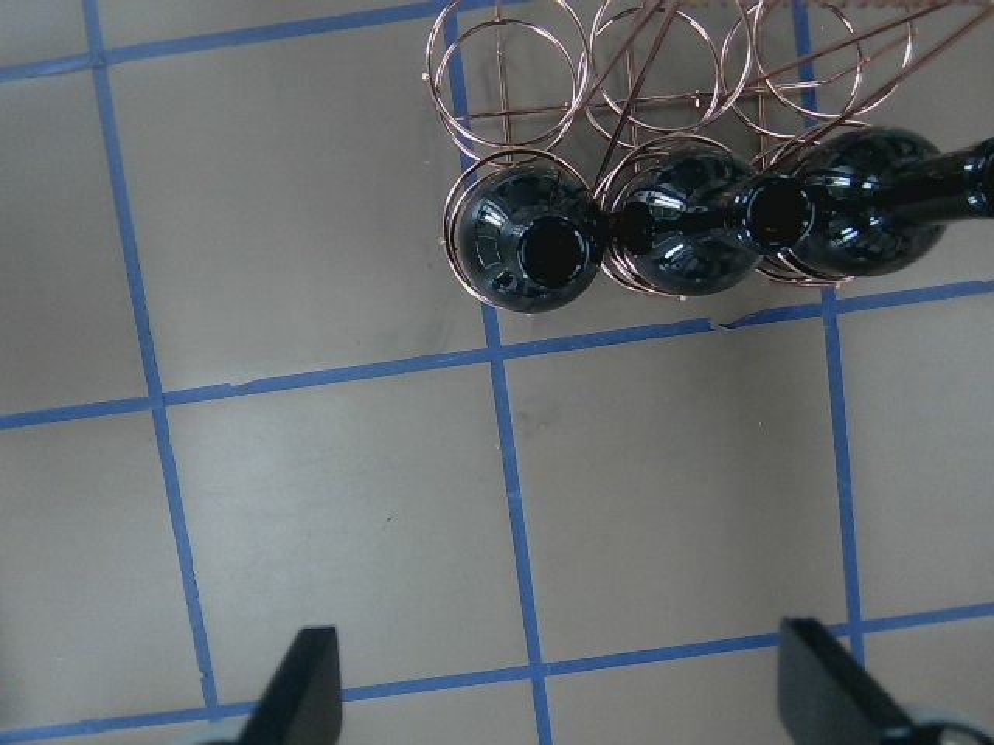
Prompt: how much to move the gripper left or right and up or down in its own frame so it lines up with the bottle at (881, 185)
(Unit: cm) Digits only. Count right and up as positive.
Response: (15.8, 12.3)

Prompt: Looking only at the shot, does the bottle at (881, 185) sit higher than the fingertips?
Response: yes

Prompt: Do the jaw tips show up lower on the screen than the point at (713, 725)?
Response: no

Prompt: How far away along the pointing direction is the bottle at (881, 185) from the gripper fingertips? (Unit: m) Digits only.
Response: 0.176

